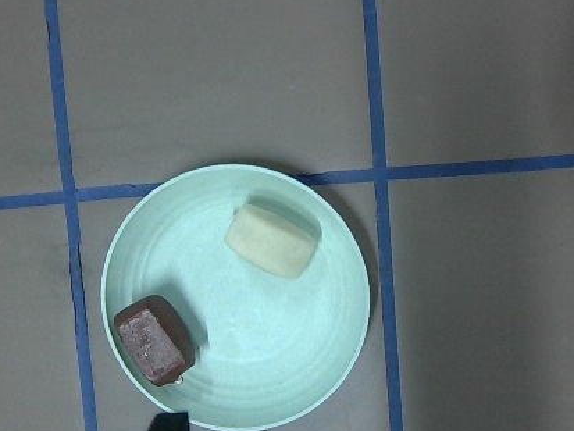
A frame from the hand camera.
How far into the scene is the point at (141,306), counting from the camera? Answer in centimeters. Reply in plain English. The point at (141,306) sits 47.7 cm from the camera.
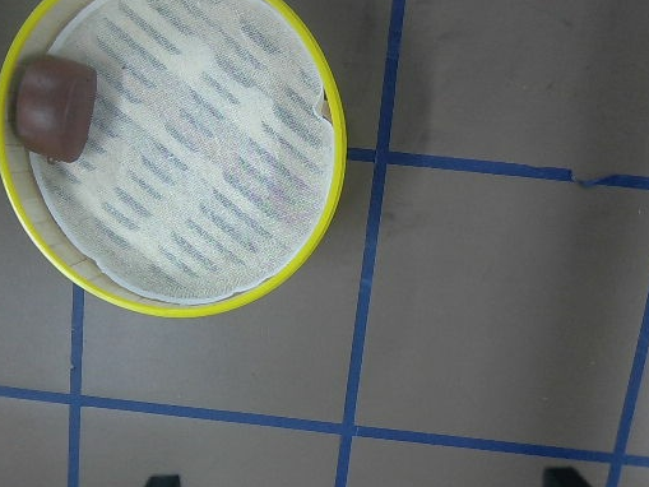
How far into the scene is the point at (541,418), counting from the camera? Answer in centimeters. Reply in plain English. The point at (541,418) sits 51.3 cm from the camera.
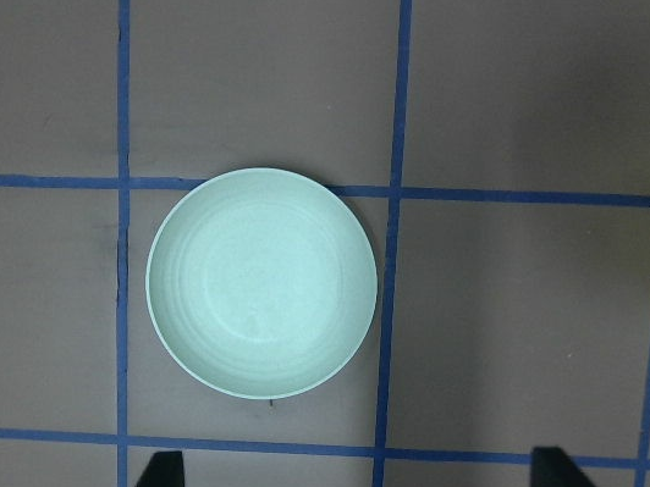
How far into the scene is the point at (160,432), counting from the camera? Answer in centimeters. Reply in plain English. The point at (160,432) sits 52.6 cm from the camera.
